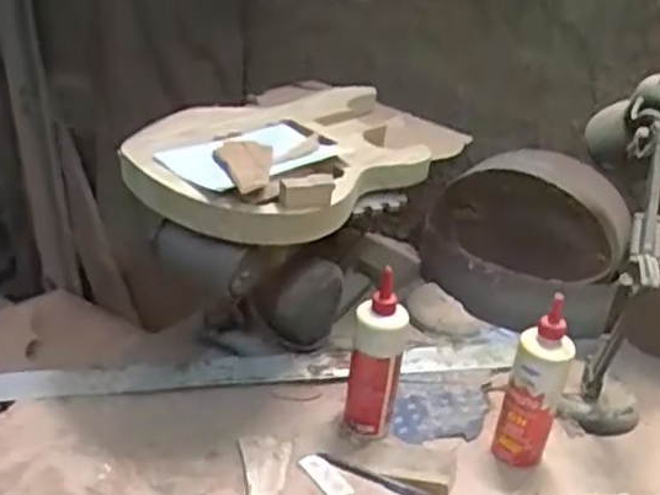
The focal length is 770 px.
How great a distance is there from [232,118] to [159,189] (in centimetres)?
22.2

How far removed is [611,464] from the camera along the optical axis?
1028mm

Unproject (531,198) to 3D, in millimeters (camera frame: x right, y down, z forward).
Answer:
(351, -85, 1349)

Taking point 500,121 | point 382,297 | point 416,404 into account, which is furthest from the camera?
point 500,121

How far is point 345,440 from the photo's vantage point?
3.351 ft

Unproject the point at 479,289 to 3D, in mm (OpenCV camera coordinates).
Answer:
(241, 69, 1245)

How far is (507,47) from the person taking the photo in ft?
3.912

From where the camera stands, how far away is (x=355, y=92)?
125.7 cm

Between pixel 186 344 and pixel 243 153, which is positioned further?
pixel 186 344

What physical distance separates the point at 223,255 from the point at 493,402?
1.483ft

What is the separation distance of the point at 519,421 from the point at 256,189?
0.441m

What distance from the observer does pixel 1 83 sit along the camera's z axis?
141.9 centimetres

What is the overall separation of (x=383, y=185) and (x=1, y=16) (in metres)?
0.847

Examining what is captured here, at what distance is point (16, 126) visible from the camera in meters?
1.513

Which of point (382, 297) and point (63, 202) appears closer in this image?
point (382, 297)

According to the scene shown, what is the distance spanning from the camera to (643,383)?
3.765ft

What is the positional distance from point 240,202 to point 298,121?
31.3 cm

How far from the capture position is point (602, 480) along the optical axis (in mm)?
997

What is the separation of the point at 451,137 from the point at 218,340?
462 mm

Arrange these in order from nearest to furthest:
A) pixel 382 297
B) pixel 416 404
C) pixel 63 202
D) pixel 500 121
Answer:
pixel 382 297 → pixel 416 404 → pixel 500 121 → pixel 63 202

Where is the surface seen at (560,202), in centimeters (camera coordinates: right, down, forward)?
(39.9, -7.8, 133.5)

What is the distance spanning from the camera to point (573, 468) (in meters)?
1.010

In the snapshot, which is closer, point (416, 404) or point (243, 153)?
point (243, 153)
